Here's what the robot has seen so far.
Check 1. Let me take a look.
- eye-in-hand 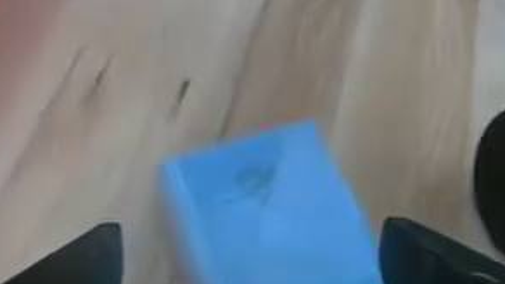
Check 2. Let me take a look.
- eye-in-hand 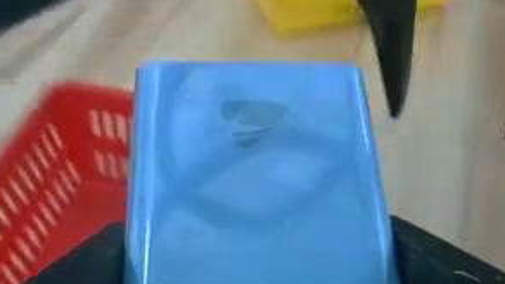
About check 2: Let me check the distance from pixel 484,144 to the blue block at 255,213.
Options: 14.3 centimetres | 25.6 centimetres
25.6 centimetres
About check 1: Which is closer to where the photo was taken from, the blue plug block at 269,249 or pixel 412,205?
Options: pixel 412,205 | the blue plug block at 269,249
the blue plug block at 269,249
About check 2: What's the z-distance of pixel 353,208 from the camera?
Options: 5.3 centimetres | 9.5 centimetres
9.5 centimetres
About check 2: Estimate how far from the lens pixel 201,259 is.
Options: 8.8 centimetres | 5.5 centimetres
8.8 centimetres
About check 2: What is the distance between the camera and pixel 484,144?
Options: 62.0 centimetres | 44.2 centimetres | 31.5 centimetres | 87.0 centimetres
31.5 centimetres
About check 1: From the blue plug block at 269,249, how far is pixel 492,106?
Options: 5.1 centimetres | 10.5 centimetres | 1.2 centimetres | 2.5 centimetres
10.5 centimetres
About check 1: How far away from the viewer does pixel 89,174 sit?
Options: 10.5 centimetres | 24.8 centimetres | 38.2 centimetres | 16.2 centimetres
16.2 centimetres
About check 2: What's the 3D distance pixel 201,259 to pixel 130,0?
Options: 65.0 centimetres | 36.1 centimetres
36.1 centimetres
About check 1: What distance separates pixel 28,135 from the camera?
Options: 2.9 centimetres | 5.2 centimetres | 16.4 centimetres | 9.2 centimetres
16.4 centimetres
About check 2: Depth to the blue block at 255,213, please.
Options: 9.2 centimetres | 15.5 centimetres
9.2 centimetres
